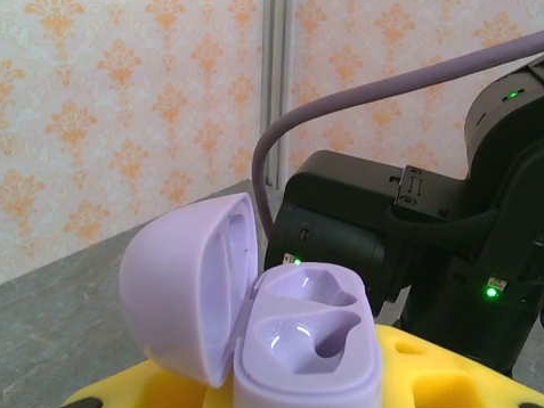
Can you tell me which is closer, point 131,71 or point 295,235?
point 295,235

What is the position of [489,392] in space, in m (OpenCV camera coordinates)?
(0.031, 0.026, 0.062)

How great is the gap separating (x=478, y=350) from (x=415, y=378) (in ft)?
0.472

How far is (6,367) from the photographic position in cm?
41.1

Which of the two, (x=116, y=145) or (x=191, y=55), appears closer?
(x=116, y=145)

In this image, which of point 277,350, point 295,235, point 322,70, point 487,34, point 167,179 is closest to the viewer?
point 277,350

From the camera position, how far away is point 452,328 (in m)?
0.189

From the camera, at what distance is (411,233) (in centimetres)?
18.2

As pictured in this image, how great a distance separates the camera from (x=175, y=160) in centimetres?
66.3

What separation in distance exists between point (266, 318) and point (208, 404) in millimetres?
14

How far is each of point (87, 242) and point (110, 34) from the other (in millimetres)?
258

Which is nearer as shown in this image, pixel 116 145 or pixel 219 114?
pixel 116 145

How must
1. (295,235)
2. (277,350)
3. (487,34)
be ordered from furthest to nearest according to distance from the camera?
(487,34), (295,235), (277,350)

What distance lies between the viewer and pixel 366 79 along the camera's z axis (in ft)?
2.175

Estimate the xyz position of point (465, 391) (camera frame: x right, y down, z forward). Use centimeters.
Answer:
(2.8, 2.8, 6.5)

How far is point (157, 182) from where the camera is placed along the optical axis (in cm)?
65.1

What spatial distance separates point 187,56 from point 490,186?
1.776 ft

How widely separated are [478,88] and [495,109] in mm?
466

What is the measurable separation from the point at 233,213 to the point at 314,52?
2.226 ft

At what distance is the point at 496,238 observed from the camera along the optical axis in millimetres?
154

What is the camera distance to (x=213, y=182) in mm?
742

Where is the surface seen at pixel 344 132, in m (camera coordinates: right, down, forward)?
(0.119, -0.116, 0.721)

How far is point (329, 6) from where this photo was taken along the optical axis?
663 mm
